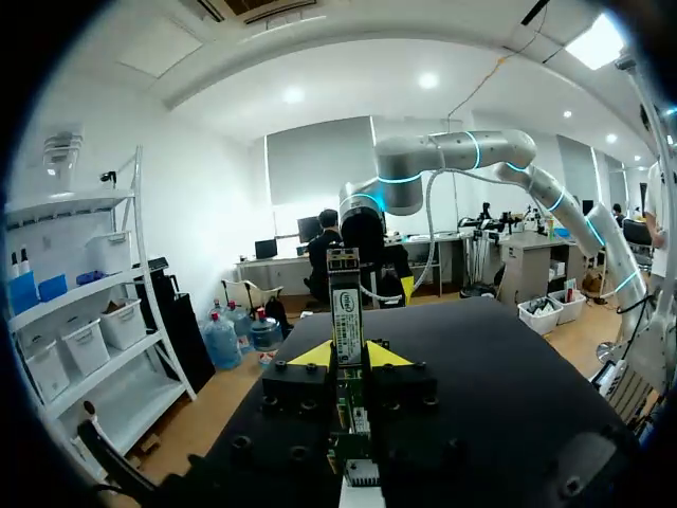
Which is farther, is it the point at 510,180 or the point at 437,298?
the point at 437,298

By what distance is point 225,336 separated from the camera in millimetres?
1548

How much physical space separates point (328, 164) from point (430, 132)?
62.11 inches

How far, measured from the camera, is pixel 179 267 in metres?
1.70

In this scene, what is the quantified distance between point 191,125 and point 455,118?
3.62m

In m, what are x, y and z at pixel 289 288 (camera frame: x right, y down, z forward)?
(-0.942, 0.467, 3.412)

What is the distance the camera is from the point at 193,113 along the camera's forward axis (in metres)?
1.62

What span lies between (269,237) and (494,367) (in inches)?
133.57

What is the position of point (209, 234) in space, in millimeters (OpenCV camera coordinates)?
(-1616, -283, 2219)

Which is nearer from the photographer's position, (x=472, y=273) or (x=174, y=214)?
(x=174, y=214)

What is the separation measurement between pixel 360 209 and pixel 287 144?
325.0cm

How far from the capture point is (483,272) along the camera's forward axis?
2220 millimetres

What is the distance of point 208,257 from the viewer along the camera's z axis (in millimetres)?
2187

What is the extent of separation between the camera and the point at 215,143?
2222 millimetres

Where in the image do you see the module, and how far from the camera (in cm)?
(346, 302), 10.7 cm

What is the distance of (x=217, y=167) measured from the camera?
2334 millimetres

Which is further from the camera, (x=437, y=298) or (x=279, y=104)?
(x=437, y=298)

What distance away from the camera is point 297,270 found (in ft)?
10.96
